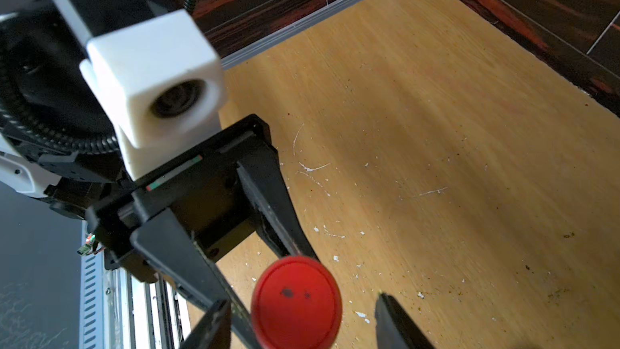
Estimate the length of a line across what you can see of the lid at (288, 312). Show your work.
True size ≈ 3.2 cm
Opposite edges: (251, 312), (341, 312)
Apparent size = 341 − 251 = 90 px
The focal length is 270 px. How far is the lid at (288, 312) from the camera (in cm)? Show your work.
Distance from the camera = focal length × true size ÷ apparent size = 270 × 3.2 ÷ 90 = 9.6 cm
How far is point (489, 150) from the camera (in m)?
0.414
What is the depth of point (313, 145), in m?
0.488
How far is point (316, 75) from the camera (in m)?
0.563
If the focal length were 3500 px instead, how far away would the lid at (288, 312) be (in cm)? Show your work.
Distance from the camera = focal length × true size ÷ apparent size = 3500 × 3.2 ÷ 90 = 124.4 cm
